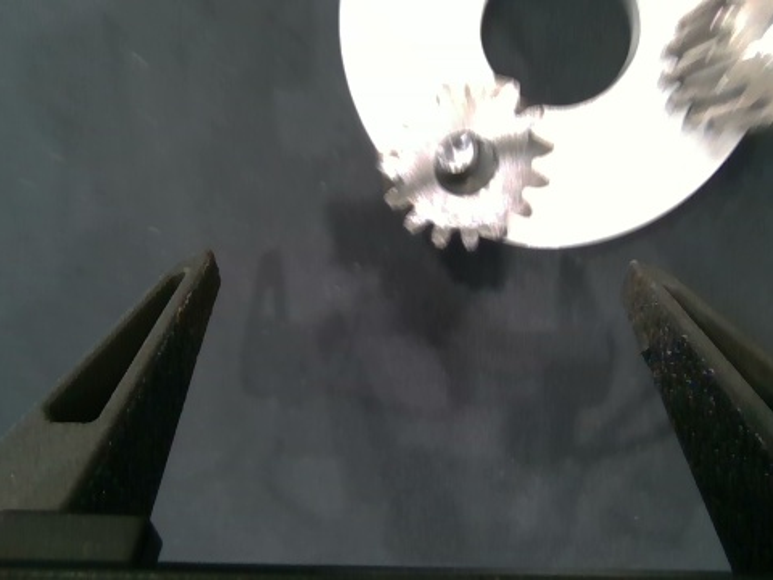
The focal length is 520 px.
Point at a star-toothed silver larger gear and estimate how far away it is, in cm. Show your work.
Position in the image: (458, 169)
Endpoints: (423, 116), (517, 213)
Size in the image = sqrt((517 - 423)^2 + (213 - 116)^2) = 135 px
Real size: about 3.4 cm
Distance = focal length * real size / size in the image = 520 * 3.4 / 135 = 13.1 cm
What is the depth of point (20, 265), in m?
0.18
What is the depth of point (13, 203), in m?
0.18
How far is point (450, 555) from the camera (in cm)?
20.3
